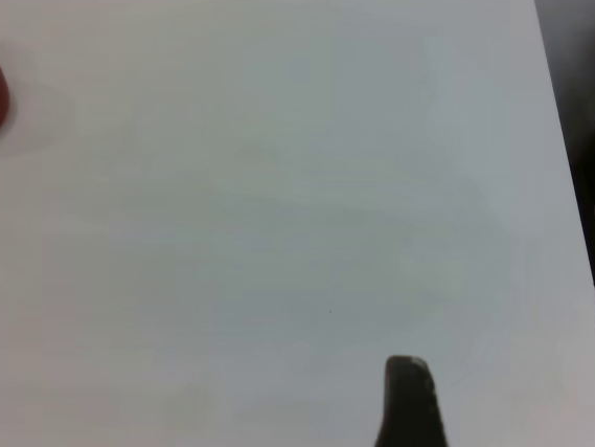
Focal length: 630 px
### What's the length of the vector from the point at <565, 3> to the point at <121, 12>? In centimetres, please.
The point at <121, 12> lies at a distance from the point at <565, 3> of about 53.6 centimeters.

### Estimate the distance from the camera to the point at <99, 225>. In centimetres, please.
The point at <99, 225> appears at a camera distance of 49.0 centimeters.

### Let me know the depth of the point at <29, 437>. In centimetres, please.
The distance between the lens and the point at <29, 437> is 40.9 centimeters.

### The point at <565, 3> — depth? In centimetres, please.
The scene depth at the point at <565, 3> is 79.3 centimeters.

### From where this photo was taken, how far away is the point at <458, 394>? In centimetres, please.
The point at <458, 394> is at a depth of 44.5 centimeters.

### how far is the point at <99, 225> from the point at <518, 139> in real life
In centimetres, please.
The distance separating the point at <518, 139> and the point at <99, 225> is roughly 36.4 centimeters.

### Camera distance of the point at <518, 139>? In centimetres, please.
The scene depth at the point at <518, 139> is 56.7 centimeters.

